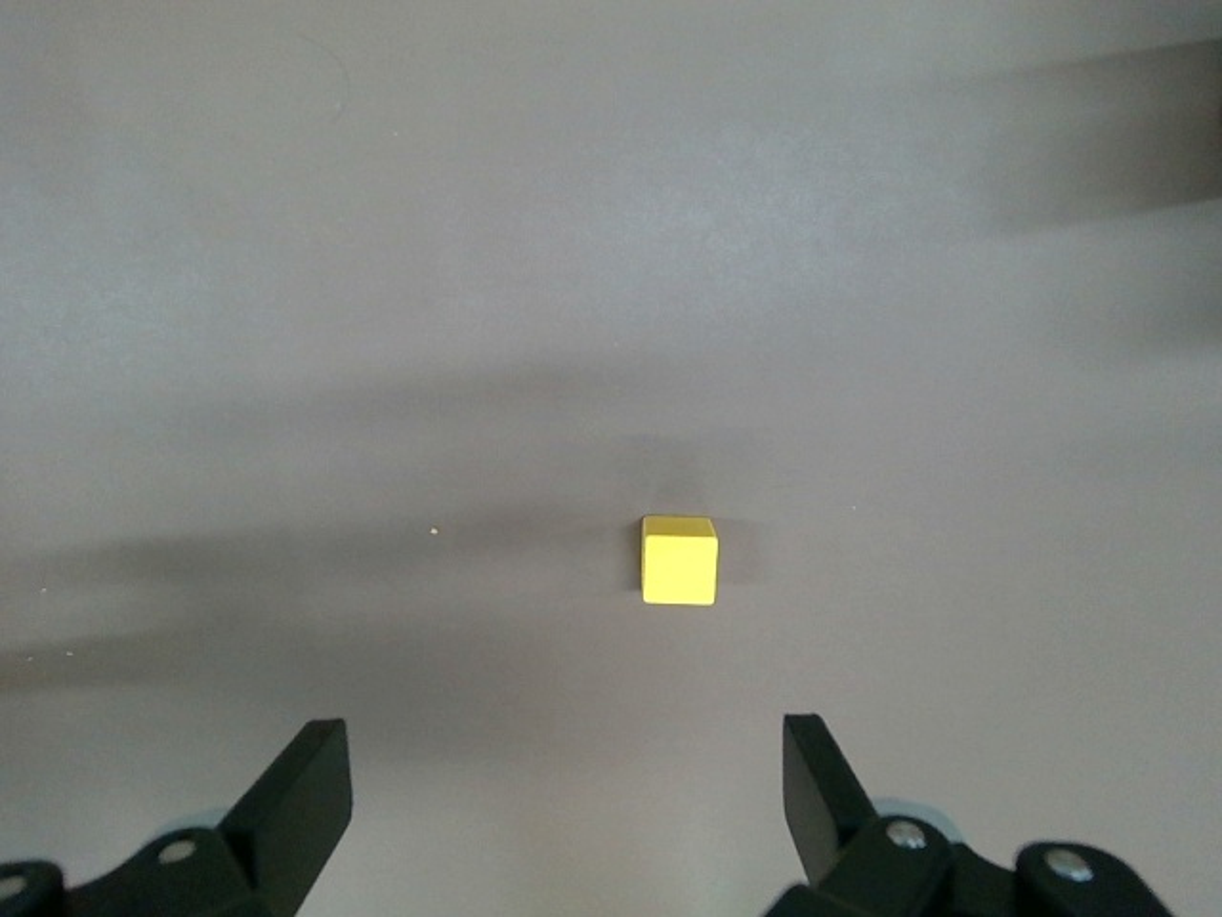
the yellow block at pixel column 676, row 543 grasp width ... 5.1 cm.
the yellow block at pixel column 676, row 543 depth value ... 50.9 cm.
